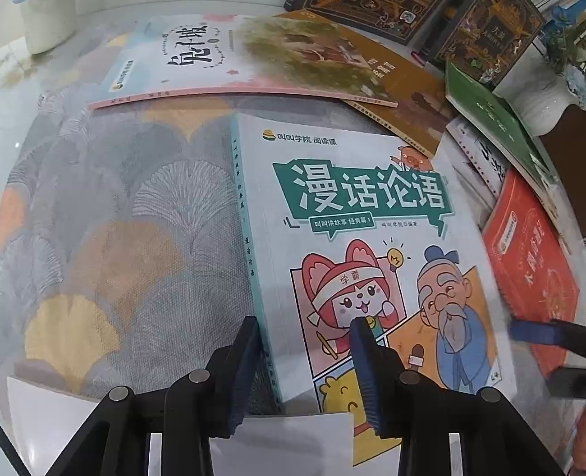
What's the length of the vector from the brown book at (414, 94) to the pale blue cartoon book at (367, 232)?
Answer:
I get 6.9 inches.
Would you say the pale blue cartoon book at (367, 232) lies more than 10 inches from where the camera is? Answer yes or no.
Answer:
no
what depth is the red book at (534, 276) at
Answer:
It's 7.3 inches away.
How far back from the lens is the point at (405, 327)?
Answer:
Roughly 5.1 inches.
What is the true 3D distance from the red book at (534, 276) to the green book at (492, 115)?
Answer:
It's about 8.3 inches.
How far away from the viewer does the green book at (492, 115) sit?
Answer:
Around 10.3 inches.
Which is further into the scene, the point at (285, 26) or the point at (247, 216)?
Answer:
The farther one is the point at (285, 26).
